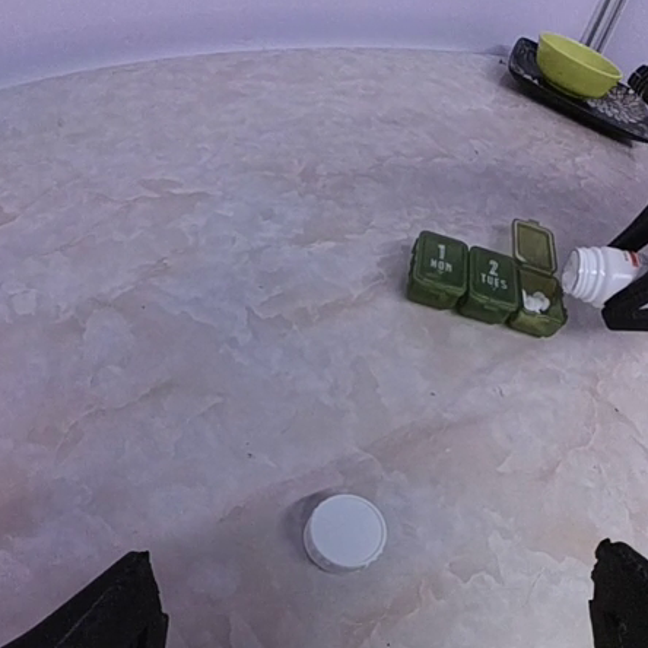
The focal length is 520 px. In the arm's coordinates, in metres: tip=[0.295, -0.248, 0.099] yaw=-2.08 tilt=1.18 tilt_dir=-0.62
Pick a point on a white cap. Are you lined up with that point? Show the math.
White cap: pixel (346, 530)
Going straight down, the gripper lands at: (312, 633)
Gap right in the image ≈ 0.010 m
Gap up in the image ≈ 0.038 m
Image right, in the arm's axes = (cos(yaw), sin(yaw)) = (cos(-2.08), sin(-2.08)) = (-0.487, -0.873)
Image up, in the arm's axes = (-sin(yaw), cos(yaw)) = (0.873, -0.487)
Move = gap right × image right + gap up × image up = 0.010 × (-0.487, -0.873) + 0.038 × (0.873, -0.487) = (0.028, -0.027) m
Target = tip + move = (0.295, -0.248) + (0.028, -0.027) = (0.323, -0.275) m
Distance to move = √(0.028² + (-0.027)²) = 0.039 m
Lined up (within 0.02 m)? 0.039 ≥ 0.02, so no
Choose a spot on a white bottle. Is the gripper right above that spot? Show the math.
White bottle: pixel (599, 272)
Going straight down, the gripper lands at: (312, 633)
Gap right in the image ≈ 0.128 m
Gap up in the image ≈ 0.153 m
Image right, in the arm's axes = (cos(yaw), sin(yaw)) = (cos(-2.08), sin(-2.08)) = (-0.487, -0.873)
Image up, in the arm's axes = (-sin(yaw), cos(yaw)) = (0.873, -0.487)
Move = gap right × image right + gap up × image up = 0.128 × (-0.487, -0.873) + 0.153 × (0.873, -0.487) = (0.071, -0.186) m
Target = tip + move = (0.295, -0.248) + (0.071, -0.186) = (0.366, -0.434) m
Distance to move = √(0.071² + (-0.186)²) = 0.199 m
Lined up (within 0.02 m)? 0.199 ≥ 0.02, so no
